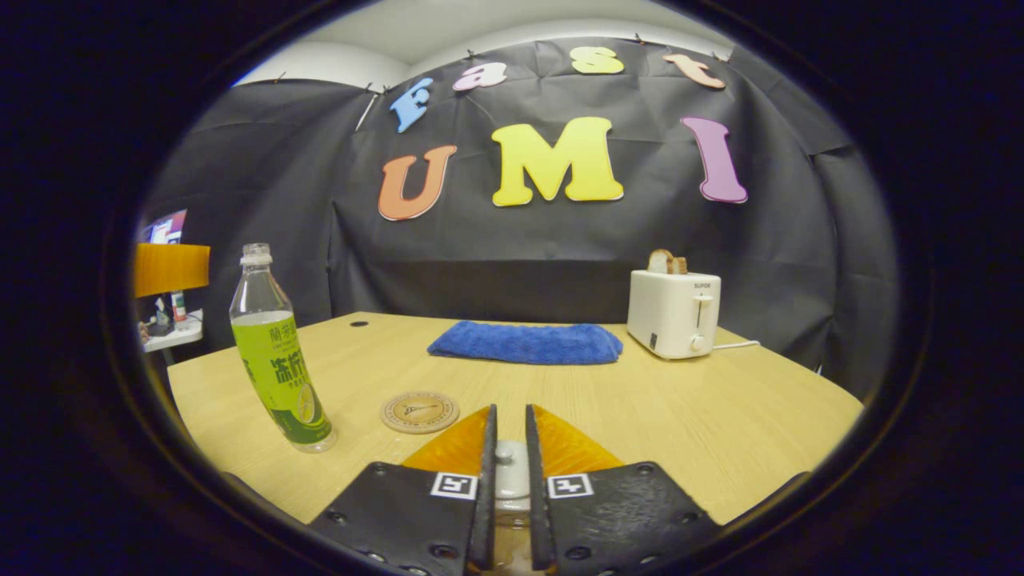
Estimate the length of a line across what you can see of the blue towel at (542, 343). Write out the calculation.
Actual span ≈ 37.2 cm
Edges: (435, 341), (622, 345)
Apparent span = sqrt((622 - 435)^2 + (345 - 341)^2) = 187 px
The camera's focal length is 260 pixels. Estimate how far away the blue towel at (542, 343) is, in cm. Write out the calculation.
Depth = focal length * actual span / apparent span = 260 * 37.2 / 187 = 51.7 cm
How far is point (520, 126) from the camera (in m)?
0.627
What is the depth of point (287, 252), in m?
0.679
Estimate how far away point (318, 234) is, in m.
0.782
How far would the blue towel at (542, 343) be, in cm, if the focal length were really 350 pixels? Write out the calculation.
Depth = focal length * actual span / apparent span = 350 * 37.2 / 187 = 69.6 cm
